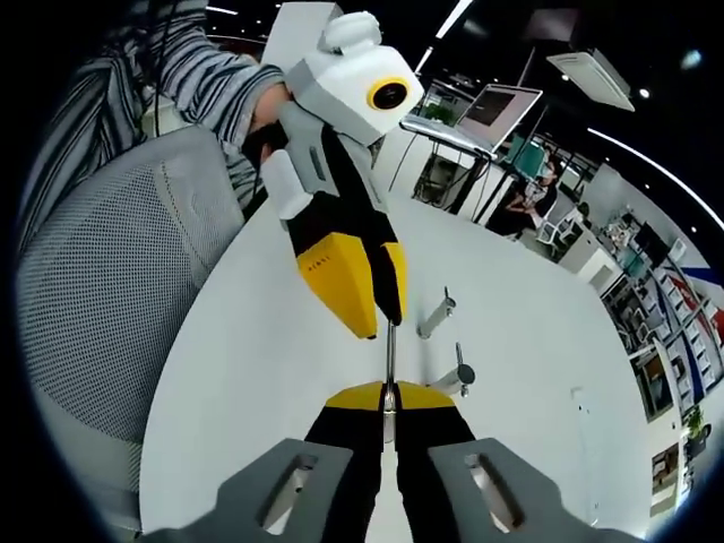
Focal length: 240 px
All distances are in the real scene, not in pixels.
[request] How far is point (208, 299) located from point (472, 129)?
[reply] 785 mm.
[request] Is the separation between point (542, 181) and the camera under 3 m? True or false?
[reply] True.
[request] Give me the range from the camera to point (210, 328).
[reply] 191 mm.
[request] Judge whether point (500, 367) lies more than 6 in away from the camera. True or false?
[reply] True.
